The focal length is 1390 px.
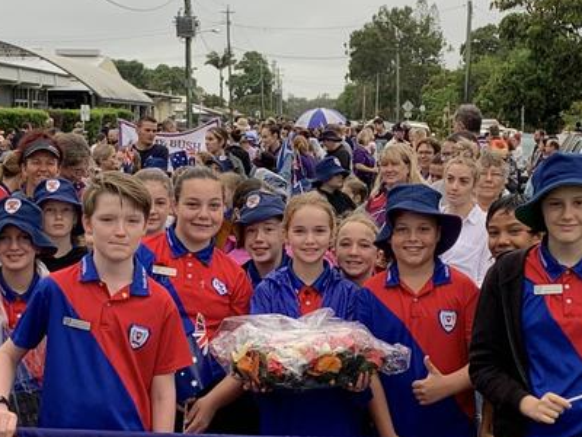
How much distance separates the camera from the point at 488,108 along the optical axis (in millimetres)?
60751

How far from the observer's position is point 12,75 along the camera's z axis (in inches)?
2472

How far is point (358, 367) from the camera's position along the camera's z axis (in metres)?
4.48

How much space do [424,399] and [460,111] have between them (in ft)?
25.1

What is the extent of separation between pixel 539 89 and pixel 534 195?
51.1 metres

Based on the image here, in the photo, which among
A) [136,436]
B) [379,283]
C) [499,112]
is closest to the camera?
[136,436]

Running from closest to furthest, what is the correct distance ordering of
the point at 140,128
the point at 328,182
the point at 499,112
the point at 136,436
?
1. the point at 136,436
2. the point at 328,182
3. the point at 140,128
4. the point at 499,112

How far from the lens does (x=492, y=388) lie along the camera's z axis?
4.49 m

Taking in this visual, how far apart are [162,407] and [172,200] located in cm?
264

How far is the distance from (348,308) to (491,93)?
55443 millimetres

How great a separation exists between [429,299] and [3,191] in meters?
3.89

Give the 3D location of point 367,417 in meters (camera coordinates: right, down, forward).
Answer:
(0.28, 0.72, 5.00)

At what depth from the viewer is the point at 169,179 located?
26.1 feet

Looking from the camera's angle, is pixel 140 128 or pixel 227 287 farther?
pixel 140 128

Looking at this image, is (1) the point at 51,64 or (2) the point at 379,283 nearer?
(2) the point at 379,283

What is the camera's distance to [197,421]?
5.08 metres

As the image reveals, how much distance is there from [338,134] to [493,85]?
123 ft

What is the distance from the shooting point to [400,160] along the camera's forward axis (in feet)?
29.7

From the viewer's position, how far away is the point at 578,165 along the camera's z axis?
4.59m

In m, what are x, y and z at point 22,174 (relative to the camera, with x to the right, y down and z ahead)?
(-1.74, -0.29, 8.92)

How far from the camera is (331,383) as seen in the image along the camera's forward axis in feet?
14.6

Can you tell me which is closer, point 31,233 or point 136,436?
point 136,436

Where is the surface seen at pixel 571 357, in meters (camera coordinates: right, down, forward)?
(0.89, 0.44, 4.45)
